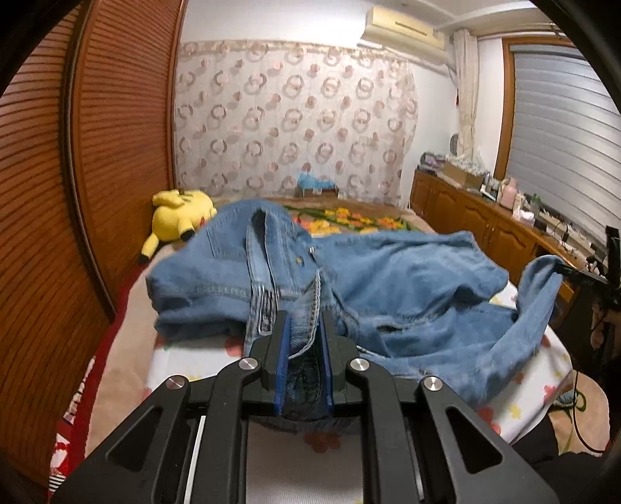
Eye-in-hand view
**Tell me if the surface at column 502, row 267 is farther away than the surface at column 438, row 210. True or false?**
False.

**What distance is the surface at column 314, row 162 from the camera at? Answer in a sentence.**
From the lens, the surface at column 314, row 162 is about 2.01 metres away.

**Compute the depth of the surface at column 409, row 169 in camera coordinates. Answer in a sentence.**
The photo places the surface at column 409, row 169 at a depth of 2.09 metres.

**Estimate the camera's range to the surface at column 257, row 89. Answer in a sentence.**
The range from the camera to the surface at column 257, row 89 is 1.60 metres.

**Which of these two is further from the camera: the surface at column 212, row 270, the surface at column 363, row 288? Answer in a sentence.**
Between the surface at column 212, row 270 and the surface at column 363, row 288, the more distant from the lens is the surface at column 363, row 288.

